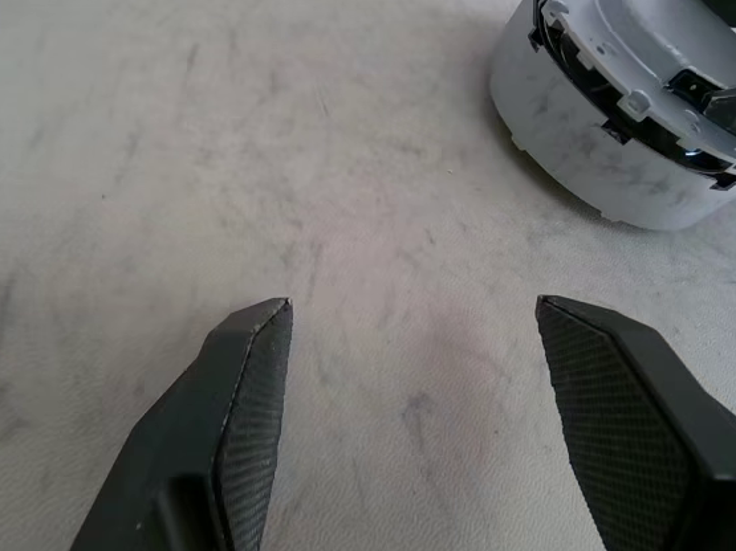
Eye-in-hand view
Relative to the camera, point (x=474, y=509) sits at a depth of 10 centimeters.
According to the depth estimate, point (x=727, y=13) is 17 centimeters from the camera.
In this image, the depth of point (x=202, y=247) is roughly 11 centimeters.
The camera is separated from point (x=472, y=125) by 17 centimeters.
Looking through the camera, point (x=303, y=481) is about 9 centimeters away.
